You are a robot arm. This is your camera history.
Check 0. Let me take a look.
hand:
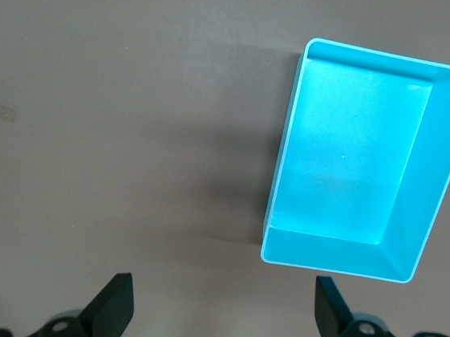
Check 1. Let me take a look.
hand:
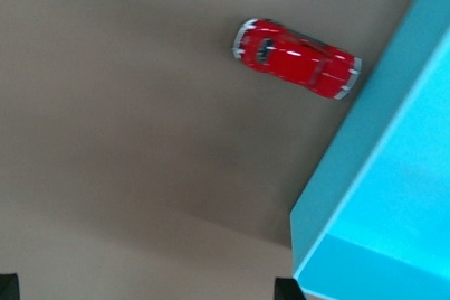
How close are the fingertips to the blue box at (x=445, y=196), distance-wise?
41.1 centimetres
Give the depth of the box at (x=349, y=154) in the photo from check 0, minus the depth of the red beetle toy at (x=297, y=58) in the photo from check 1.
13.9 centimetres
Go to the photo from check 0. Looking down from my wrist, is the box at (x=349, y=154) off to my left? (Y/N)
N
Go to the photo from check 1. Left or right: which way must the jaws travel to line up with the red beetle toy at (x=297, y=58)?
right
